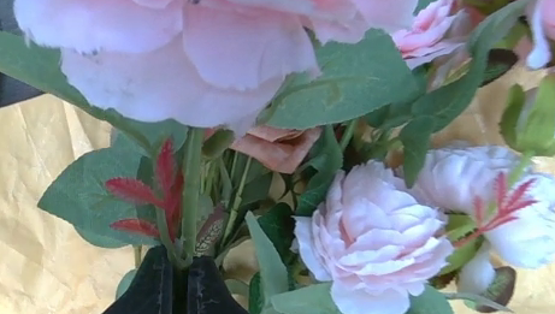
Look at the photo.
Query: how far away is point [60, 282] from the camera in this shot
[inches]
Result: 11.5 in
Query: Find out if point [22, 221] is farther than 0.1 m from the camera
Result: Yes
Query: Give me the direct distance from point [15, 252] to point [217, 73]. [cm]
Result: 25.4 cm
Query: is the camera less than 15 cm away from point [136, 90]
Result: Yes
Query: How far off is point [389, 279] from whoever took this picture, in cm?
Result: 21.9 cm
